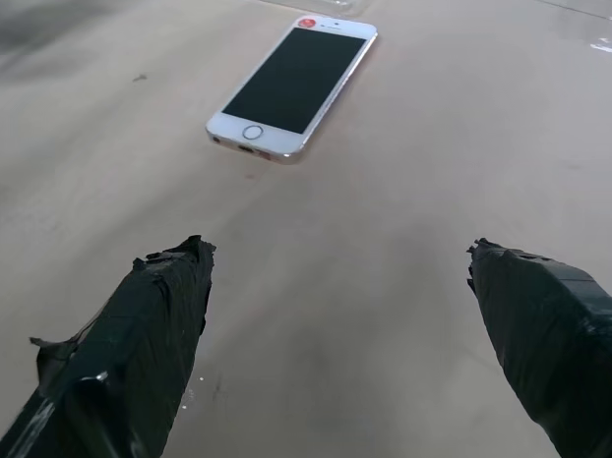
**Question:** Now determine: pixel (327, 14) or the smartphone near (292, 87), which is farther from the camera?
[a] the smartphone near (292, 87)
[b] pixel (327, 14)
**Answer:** b

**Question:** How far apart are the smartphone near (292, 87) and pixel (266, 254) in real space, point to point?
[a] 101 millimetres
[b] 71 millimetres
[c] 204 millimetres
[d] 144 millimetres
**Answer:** a

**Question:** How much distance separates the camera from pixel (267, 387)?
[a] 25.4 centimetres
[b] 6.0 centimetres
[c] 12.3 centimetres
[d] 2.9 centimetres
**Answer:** c

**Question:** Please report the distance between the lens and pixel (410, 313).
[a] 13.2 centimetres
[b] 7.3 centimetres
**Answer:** a

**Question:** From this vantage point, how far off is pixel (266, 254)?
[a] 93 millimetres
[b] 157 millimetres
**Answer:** b

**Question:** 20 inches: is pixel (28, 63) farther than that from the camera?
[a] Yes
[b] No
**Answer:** b

